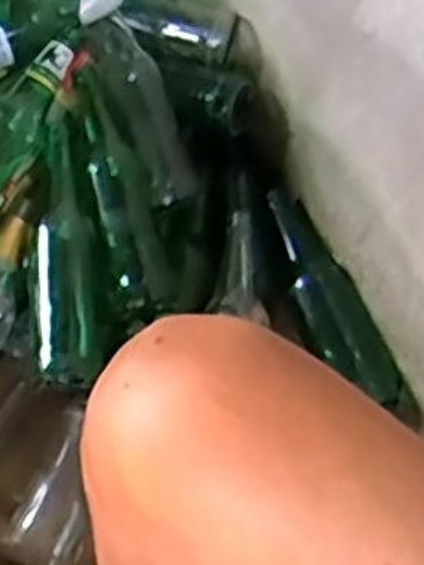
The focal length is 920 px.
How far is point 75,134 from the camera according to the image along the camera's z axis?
0.948m

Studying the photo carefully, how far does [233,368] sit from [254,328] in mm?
30

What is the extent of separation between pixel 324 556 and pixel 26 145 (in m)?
0.633

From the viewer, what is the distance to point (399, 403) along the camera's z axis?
3.204 ft

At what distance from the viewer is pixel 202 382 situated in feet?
1.321

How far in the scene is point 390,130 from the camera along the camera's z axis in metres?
0.865

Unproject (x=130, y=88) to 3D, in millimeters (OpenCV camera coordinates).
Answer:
(-90, -213, 1011)

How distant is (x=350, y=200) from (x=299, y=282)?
0.328 ft

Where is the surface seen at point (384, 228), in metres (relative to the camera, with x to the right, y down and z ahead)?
(0.169, -0.053, 0.919)

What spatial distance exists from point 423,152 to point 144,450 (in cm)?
51.5

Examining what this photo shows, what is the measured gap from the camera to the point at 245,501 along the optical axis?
1.290ft

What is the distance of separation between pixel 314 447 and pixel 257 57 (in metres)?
0.736

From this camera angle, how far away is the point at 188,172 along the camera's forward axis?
97.2cm

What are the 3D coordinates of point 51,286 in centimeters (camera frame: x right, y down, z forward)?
(-15.2, 0.4, 87.0)

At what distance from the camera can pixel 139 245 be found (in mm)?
922

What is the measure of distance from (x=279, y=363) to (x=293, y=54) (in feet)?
2.101

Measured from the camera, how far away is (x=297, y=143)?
1.036 metres

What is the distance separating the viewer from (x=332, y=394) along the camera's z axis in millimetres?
428
